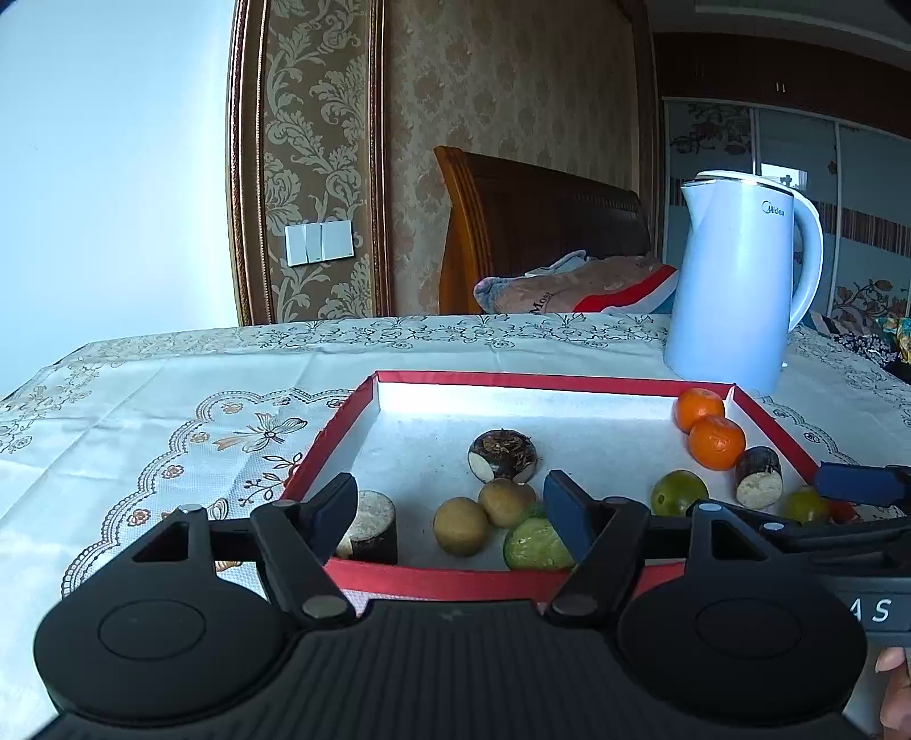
<question>From the white electric kettle at (735, 314), how far is the yellow-brown round fruit at (460, 522)?</question>
<answer>35.7 cm</answer>
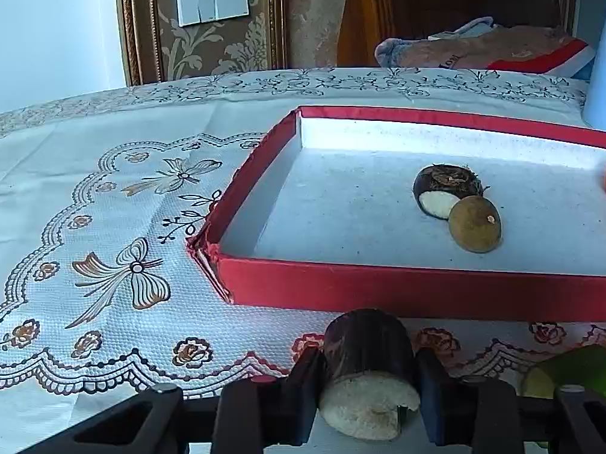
<question>From the tray at (317, 225), how far is the brown round fruit at (474, 220)?</question>
<answer>8.9 cm</answer>
